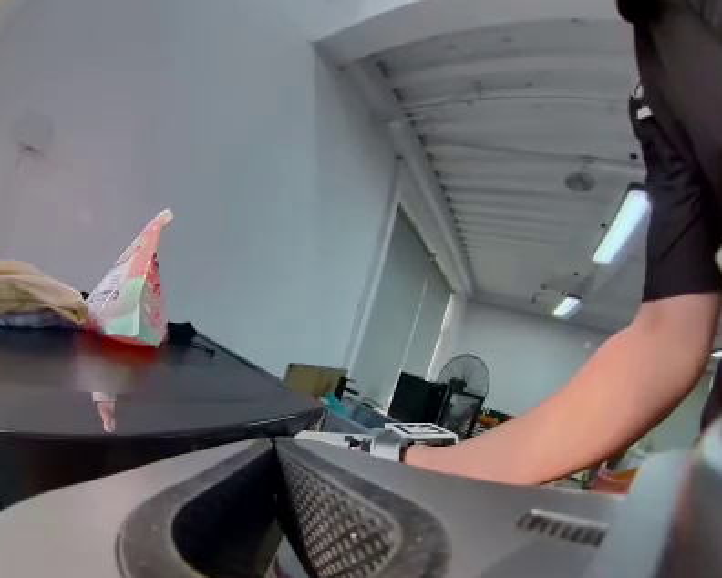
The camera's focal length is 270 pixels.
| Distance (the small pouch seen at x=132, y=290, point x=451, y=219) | 3.50 m |
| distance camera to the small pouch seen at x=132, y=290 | 0.31 m |
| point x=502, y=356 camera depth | 4.80 m |
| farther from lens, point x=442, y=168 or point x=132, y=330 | point x=442, y=168 |
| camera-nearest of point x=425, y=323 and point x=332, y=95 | point x=332, y=95 |
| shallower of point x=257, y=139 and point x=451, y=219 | point x=257, y=139 |
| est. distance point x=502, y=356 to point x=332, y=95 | 4.82 m |
